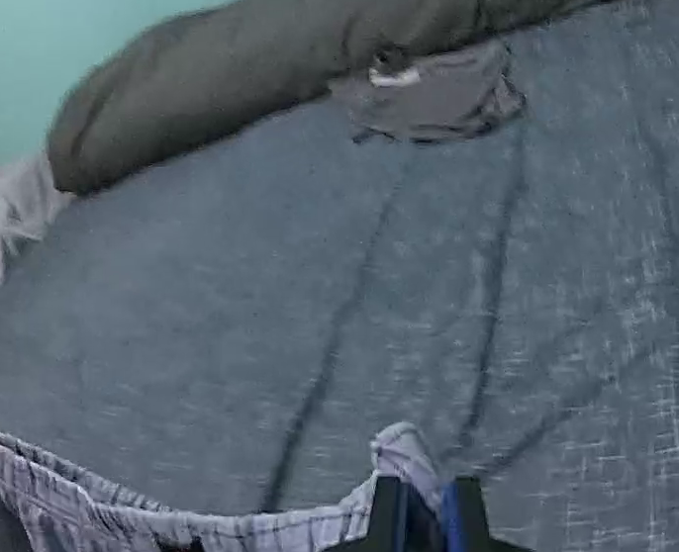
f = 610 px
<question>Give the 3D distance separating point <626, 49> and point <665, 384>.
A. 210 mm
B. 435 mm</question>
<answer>B</answer>
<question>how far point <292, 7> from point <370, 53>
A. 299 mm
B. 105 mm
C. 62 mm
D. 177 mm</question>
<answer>D</answer>
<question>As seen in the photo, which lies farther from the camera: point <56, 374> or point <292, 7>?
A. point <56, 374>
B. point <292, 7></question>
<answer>B</answer>
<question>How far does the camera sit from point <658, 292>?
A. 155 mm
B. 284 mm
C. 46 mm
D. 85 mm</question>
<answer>B</answer>
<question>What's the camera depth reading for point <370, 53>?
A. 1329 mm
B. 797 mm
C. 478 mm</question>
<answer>B</answer>
